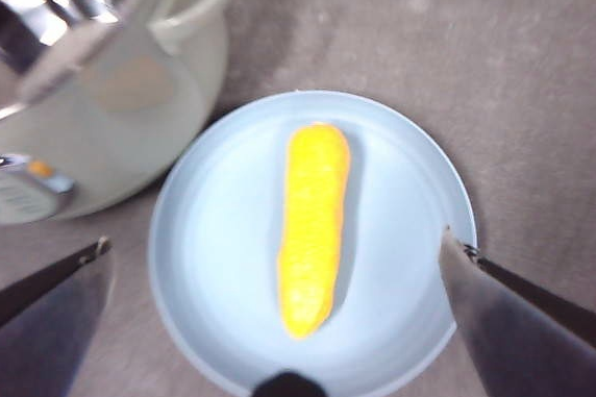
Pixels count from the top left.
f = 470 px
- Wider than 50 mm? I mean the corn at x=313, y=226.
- no
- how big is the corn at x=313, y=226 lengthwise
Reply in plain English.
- I make the corn at x=313, y=226 about 128 mm.
